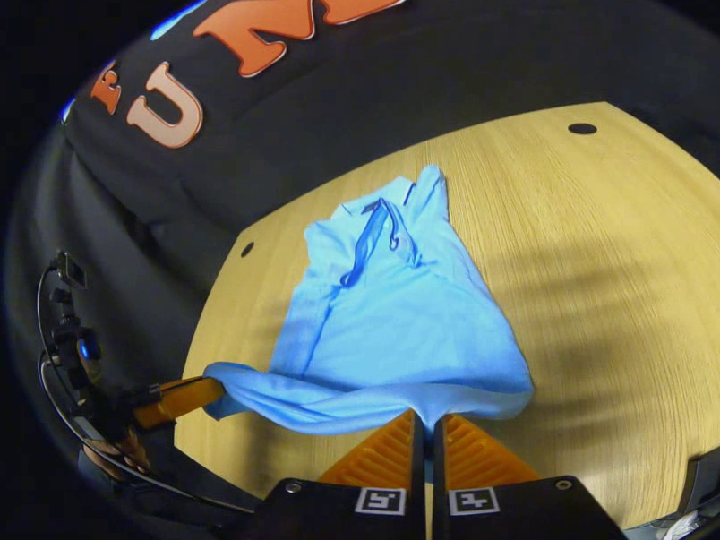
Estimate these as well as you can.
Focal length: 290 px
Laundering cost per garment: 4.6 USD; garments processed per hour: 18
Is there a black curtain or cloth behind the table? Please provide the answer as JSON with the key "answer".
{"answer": "yes"}

Which of the spot at (655, 300) or the surface at (639, 241) is the shorter distance from the camera? Reply in plain English.
The spot at (655, 300) is in front.

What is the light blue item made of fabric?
A collared shirt

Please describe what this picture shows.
Two robotic grippers with orange fingers are handling a light blue collared shirt on a wooden table, with a black curtain bearing large letters in the background.

Tell me if the surface at (526, 412) is nearer to the camera than 30 centimetres. (Y/N)
Y

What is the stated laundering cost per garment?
4.6 USD

I'd like the distance from the camera to the shirt at (395, 326). Reply in plain English.
Around 29.2 centimetres.

